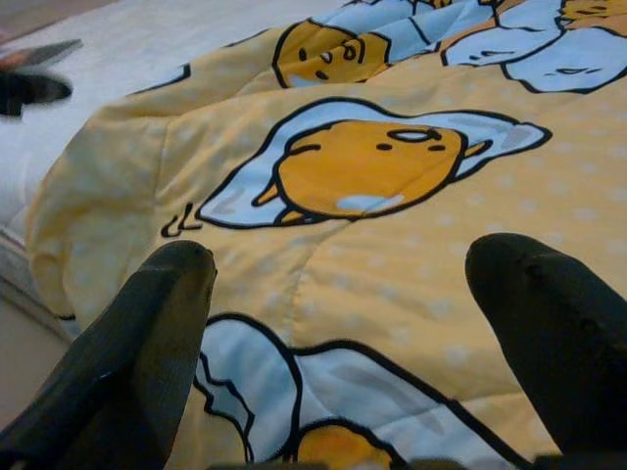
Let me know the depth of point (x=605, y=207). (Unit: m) It's 0.226 metres away.
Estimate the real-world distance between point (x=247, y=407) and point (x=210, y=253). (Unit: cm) 18.4 centimetres
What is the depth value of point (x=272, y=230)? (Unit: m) Point (x=272, y=230) sits about 0.283 metres away.
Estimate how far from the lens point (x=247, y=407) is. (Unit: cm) Approximately 25.2 centimetres.
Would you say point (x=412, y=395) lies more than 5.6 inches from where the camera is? yep
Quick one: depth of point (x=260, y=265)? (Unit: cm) That's 26.9 centimetres.
